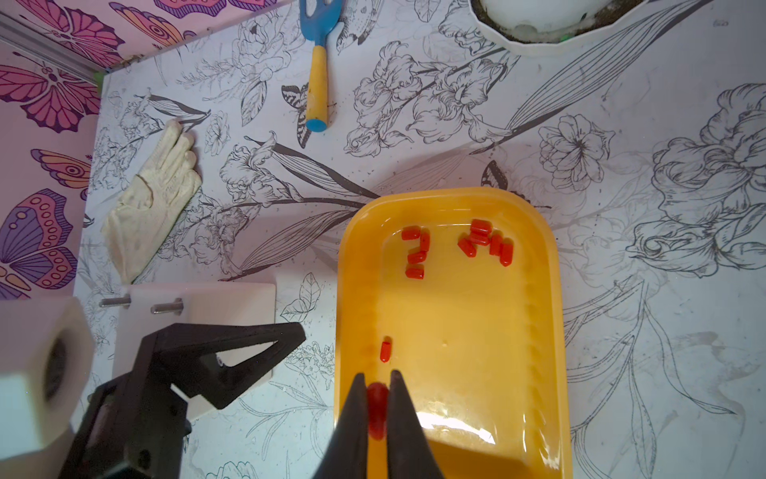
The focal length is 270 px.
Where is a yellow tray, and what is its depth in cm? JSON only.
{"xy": [472, 323], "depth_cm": 25.1}
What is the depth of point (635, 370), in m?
0.207
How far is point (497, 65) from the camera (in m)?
0.270
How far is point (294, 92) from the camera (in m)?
0.365
